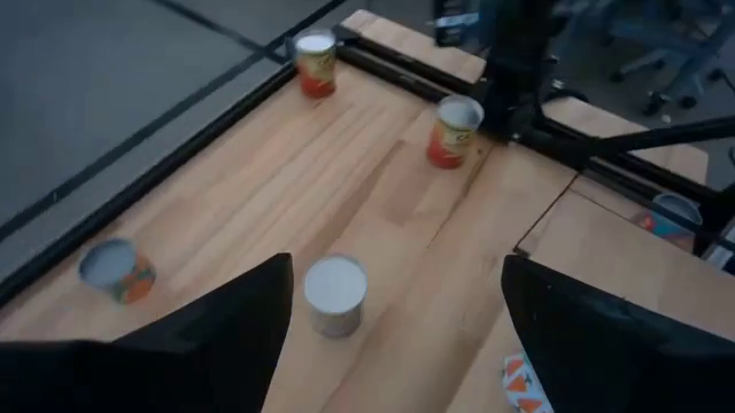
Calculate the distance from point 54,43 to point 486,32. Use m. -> about 2.861 m
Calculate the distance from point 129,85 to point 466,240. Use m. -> about 2.277 m
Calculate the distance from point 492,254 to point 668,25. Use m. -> about 2.327 m
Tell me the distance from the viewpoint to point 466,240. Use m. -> about 0.549 m
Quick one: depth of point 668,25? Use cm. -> about 200.7 cm
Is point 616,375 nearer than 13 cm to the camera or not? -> yes
